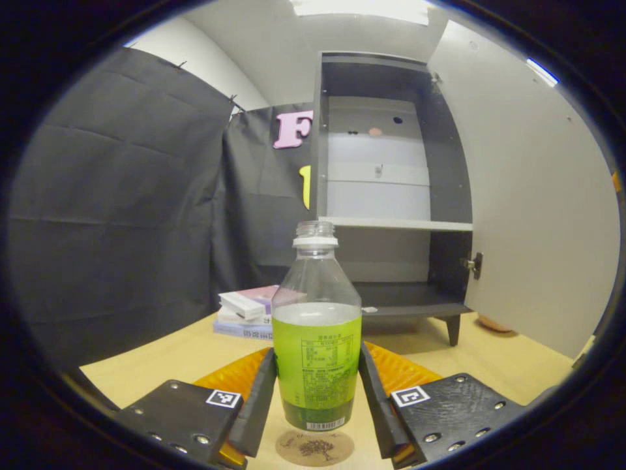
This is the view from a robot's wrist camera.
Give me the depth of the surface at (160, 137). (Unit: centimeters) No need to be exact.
71 centimetres or so.
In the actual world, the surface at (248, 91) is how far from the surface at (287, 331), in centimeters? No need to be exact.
Straight line: 306 centimetres.
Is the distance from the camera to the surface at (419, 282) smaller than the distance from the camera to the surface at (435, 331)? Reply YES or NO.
NO
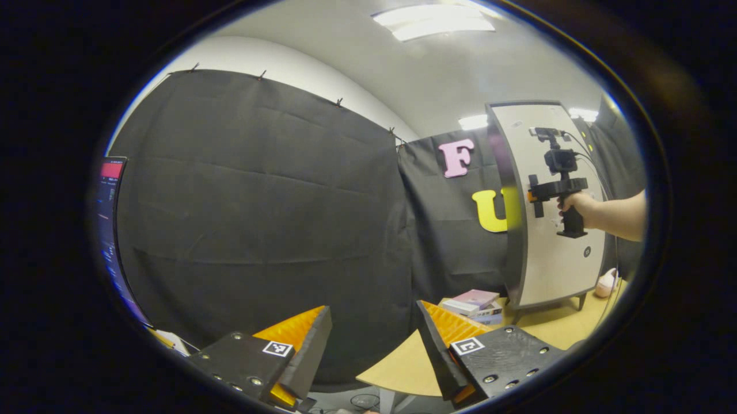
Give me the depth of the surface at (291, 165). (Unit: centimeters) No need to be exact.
78 centimetres or so.
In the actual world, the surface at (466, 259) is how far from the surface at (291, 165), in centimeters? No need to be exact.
Straight line: 119 centimetres.
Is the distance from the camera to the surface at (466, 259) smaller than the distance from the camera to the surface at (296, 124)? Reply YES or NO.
NO
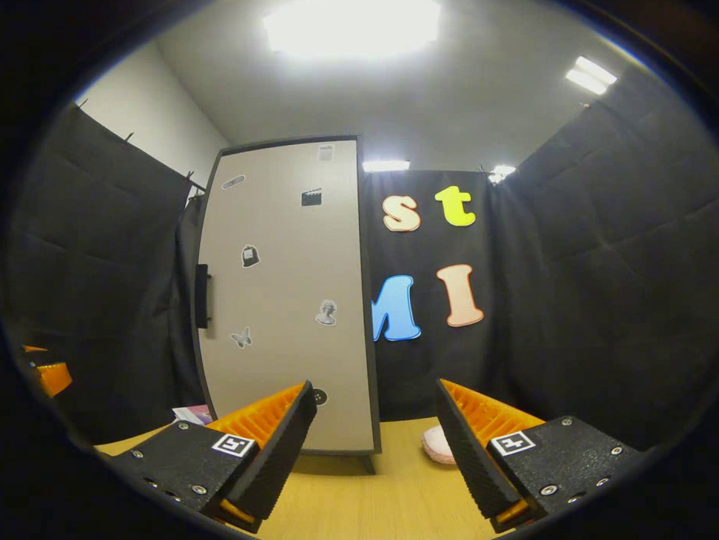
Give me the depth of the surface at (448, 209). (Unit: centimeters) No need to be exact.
120 centimetres or so.
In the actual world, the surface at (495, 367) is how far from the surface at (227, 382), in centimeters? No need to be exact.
Straight line: 108 centimetres.
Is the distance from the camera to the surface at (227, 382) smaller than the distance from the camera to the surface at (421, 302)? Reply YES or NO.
YES
